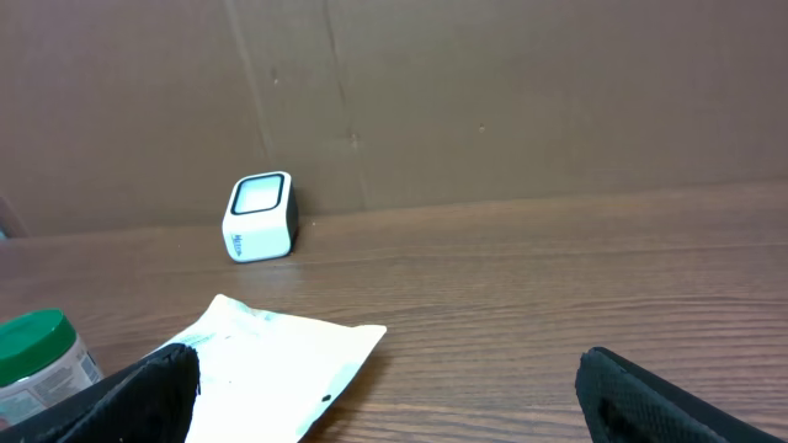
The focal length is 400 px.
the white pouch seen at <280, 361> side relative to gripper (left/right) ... Left.
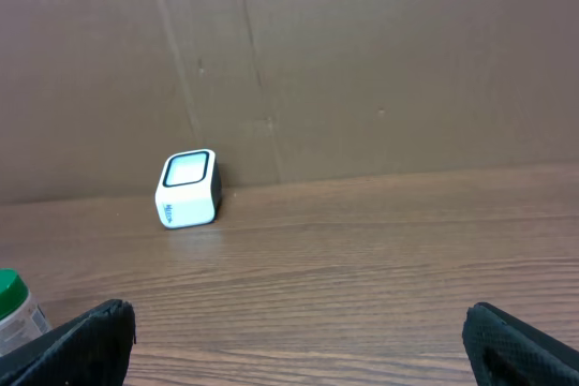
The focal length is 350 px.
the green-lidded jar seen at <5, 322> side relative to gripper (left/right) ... Left.
